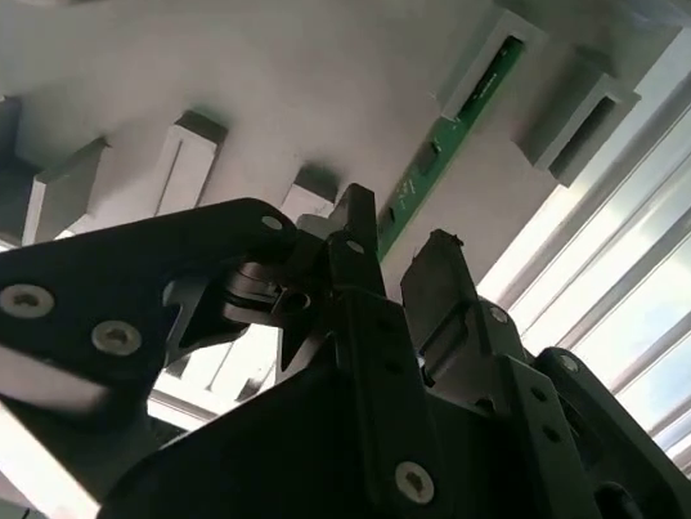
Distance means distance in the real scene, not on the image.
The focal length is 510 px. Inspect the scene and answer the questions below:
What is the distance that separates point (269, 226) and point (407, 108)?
0.092m

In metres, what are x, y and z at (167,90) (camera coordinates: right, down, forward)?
(-0.064, -0.061, 0.185)

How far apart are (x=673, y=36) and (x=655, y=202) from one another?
0.214 feet

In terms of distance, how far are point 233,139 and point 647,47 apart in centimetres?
14.7

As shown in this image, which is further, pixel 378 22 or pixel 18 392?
pixel 378 22

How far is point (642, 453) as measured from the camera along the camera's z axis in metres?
0.096

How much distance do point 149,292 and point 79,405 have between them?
0.020 m

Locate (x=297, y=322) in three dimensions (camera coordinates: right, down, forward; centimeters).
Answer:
(-1.1, 1.4, 11.4)

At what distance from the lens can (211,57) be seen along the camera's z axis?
178 mm

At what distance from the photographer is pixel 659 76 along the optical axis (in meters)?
0.176

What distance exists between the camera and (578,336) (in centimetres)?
23.8

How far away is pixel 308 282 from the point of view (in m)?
0.113

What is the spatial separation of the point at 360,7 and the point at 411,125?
0.043m

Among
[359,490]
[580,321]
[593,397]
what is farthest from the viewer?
[580,321]

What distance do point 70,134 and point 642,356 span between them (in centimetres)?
27.1

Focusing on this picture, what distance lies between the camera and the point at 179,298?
0.299 ft

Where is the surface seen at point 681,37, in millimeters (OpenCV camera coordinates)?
(115, -76, 169)

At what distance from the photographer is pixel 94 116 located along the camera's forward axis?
193 millimetres

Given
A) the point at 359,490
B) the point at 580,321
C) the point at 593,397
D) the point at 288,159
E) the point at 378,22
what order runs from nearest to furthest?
the point at 359,490 → the point at 593,397 → the point at 378,22 → the point at 288,159 → the point at 580,321

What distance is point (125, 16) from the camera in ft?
0.567

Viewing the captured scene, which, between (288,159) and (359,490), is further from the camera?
(288,159)

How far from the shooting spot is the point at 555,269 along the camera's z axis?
0.220m

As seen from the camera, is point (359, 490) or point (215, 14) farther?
point (215, 14)
